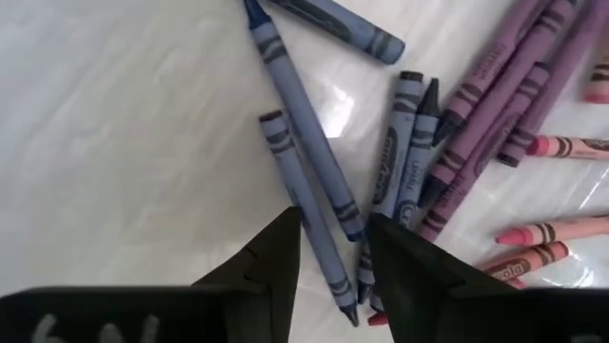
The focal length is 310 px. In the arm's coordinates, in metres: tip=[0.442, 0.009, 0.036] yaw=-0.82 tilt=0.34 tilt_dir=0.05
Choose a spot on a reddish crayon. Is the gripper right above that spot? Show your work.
Reddish crayon: pixel (519, 20)
Going straight down, the gripper lands at: (332, 220)
Offset right in the image ≈ 0.077 m
Offset up in the image ≈ 0.078 m
Image right, in the arm's axes = (cos(yaw), sin(yaw)) = (cos(-0.82), sin(-0.82)) = (0.682, -0.731)
Image up, in the arm's axes = (-sin(yaw), cos(yaw)) = (0.731, 0.682)
Move = offset right × image right + offset up × image up = 0.077 × (0.682, -0.731) + 0.078 × (0.731, 0.682) = (0.110, -0.003) m
New position = tip + move = (0.442, 0.009) + (0.110, -0.003) = (0.552, 0.006) m
Distance to move = √(0.110² + (-0.003)²) = 0.110 m
Lined up (within 0.02 m)? 0.110 ≥ 0.02, so no
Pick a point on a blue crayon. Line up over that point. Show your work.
Blue crayon: pixel (273, 52)
Going straight down, the gripper lands at: (332, 220)
Offset right in the image ≈ -0.021 m
Offset up in the image ≈ 0.059 m
Image right, in the arm's axes = (cos(yaw), sin(yaw)) = (cos(-0.82), sin(-0.82)) = (0.682, -0.731)
Image up, in the arm's axes = (-sin(yaw), cos(yaw)) = (0.731, 0.682)
Move = offset right × image right + offset up × image up = -0.021 × (0.682, -0.731) + 0.059 × (0.731, 0.682) = (0.029, 0.056) m
New position = tip + move = (0.442, 0.009) + (0.029, 0.056) = (0.471, 0.065) m
Distance to move = √(0.029² + 0.056²) = 0.063 m
Lined up before the move (within 0.02 m)? 0.063 ≥ 0.02, so no
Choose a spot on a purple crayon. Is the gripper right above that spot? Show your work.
Purple crayon: pixel (542, 36)
Going straight down, the gripper lands at: (332, 220)
Offset right in the image ≈ 0.086 m
Offset up in the image ≈ 0.072 m
Image right, in the arm's axes = (cos(yaw), sin(yaw)) = (cos(-0.82), sin(-0.82)) = (0.682, -0.731)
Image up, in the arm's axes = (-sin(yaw), cos(yaw)) = (0.731, 0.682)
Move = offset right × image right + offset up × image up = 0.086 × (0.682, -0.731) + 0.072 × (0.731, 0.682) = (0.111, -0.014) m
New position = tip + move = (0.442, 0.009) + (0.111, -0.014) = (0.553, -0.005) m
Distance to move = √(0.111² + (-0.014)²) = 0.112 m
Lined up (within 0.02 m)? 0.112 ≥ 0.02, so no
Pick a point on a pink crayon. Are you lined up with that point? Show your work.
Pink crayon: pixel (569, 229)
Going straight down, the gripper lands at: (332, 220)
Offset right in the image ≈ 0.112 m
Offset up in the image ≈ -0.010 m
Image right, in the arm's axes = (cos(yaw), sin(yaw)) = (cos(-0.82), sin(-0.82)) = (0.682, -0.731)
Image up, in the arm's axes = (-sin(yaw), cos(yaw)) = (0.731, 0.682)
Move = offset right × image right + offset up × image up = 0.112 × (0.682, -0.731) + (-0.010) × (0.731, 0.682) = (0.069, -0.089) m
New position = tip + move = (0.442, 0.009) + (0.069, -0.089) = (0.511, -0.080) m
Distance to move = √(0.069² + (-0.089)²) = 0.113 m
Lined up (within 0.02 m)? 0.113 ≥ 0.02, so no
